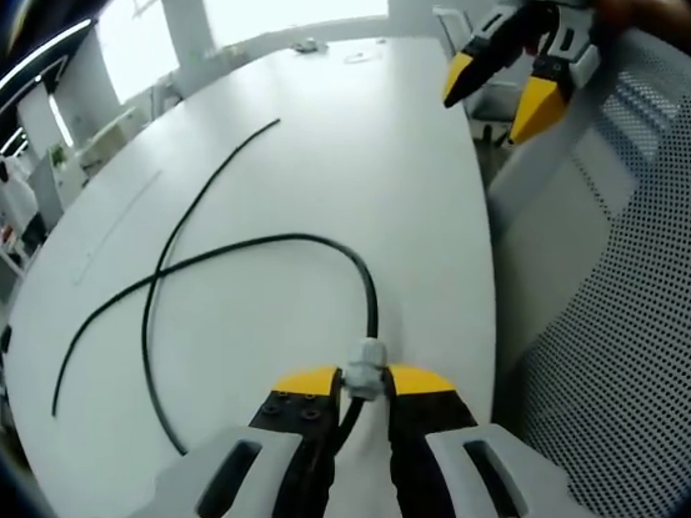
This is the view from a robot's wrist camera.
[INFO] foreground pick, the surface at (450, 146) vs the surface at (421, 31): the surface at (450, 146)
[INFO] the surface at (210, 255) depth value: 0.249 meters
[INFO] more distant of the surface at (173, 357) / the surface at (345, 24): the surface at (345, 24)
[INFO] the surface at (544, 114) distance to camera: 0.108 meters
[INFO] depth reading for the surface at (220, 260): 0.247 meters
